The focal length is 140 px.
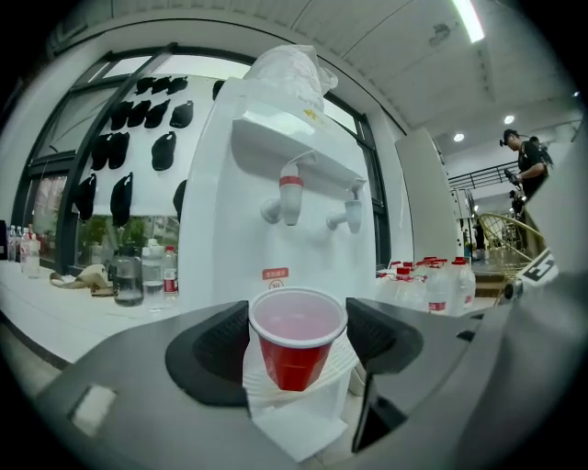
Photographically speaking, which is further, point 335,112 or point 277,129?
point 335,112

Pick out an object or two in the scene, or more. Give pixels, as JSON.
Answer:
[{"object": "cup", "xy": [297, 349]}]

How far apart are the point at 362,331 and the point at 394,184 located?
1759mm

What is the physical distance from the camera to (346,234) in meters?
0.249

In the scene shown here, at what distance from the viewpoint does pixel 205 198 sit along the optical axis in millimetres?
102

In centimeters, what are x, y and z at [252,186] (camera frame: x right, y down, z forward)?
(-5.3, -5.7, 15.6)

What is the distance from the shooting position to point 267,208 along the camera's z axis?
161mm

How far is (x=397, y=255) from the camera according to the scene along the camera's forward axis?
1.265 metres

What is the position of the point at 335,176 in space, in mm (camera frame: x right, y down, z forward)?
(69, -100, 227)

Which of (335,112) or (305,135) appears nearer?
(305,135)

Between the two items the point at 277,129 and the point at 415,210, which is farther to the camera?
the point at 415,210

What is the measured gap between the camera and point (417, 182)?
1.099m

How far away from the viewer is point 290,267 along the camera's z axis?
177 mm

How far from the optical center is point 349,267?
0.798 feet

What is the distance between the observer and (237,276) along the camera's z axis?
13.7cm

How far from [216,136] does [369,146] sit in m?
1.949

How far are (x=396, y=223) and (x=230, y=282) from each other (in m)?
1.648

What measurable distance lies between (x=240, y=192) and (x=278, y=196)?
1.99 inches
